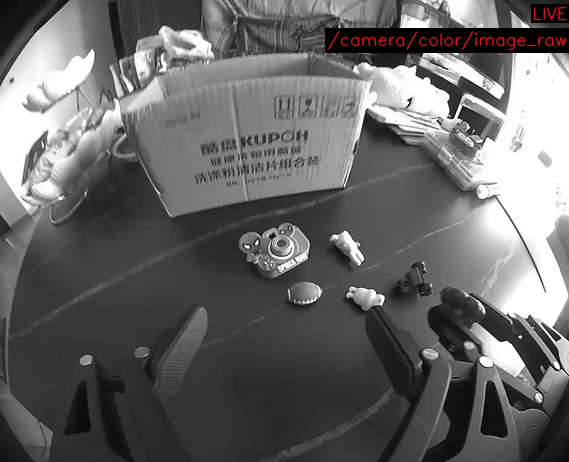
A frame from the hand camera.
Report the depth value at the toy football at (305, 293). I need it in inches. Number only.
7.4
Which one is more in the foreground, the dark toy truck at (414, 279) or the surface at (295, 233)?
dark toy truck at (414, 279)
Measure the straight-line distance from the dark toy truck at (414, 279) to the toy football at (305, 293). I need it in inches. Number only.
4.0
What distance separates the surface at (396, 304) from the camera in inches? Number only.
7.7
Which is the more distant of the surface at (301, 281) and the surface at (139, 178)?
surface at (139, 178)
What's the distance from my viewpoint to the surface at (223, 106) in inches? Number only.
5.9
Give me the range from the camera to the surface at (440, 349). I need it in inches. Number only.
6.6
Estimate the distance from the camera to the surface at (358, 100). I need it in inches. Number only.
6.5
